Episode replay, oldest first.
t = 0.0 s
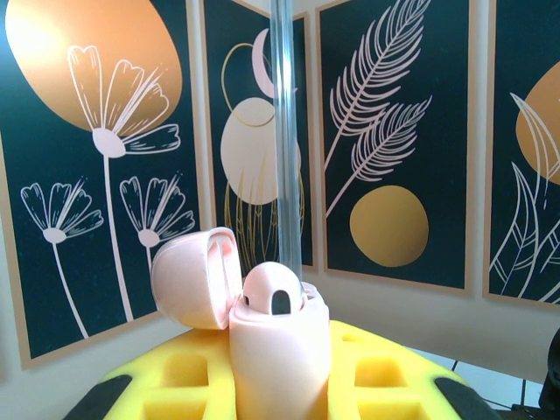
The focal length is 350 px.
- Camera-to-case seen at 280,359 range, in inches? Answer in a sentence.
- Its depth is about 2.4 in.
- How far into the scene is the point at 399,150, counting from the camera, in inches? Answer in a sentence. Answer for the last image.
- The point at 399,150 sits about 28.5 in away.
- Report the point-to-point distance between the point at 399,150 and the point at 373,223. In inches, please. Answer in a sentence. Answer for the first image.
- It's about 6.6 in.
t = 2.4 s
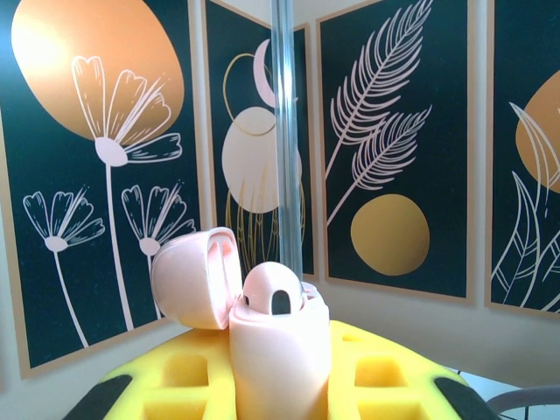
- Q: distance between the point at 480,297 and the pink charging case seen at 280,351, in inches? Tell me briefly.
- About 28.5 in, straight-line.
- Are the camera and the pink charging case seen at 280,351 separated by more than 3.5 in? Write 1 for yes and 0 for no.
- 0
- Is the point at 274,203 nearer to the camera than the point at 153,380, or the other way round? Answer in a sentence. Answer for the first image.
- The point at 153,380 is in front.
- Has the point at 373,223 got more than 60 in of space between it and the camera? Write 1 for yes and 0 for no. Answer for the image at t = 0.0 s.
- 0
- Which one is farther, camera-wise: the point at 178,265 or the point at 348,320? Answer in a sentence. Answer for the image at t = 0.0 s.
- The point at 348,320 lies farther out.
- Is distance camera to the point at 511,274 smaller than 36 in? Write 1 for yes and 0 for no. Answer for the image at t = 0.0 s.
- 1
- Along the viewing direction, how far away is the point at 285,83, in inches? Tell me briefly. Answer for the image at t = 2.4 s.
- 33.6 in.
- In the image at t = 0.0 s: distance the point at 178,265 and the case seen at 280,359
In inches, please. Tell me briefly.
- About 1.1 in apart.
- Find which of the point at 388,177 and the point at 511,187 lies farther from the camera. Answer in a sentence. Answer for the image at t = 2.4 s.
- The point at 388,177 is further.
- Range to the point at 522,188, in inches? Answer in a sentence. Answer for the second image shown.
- It's roughly 23.6 in from the lens.
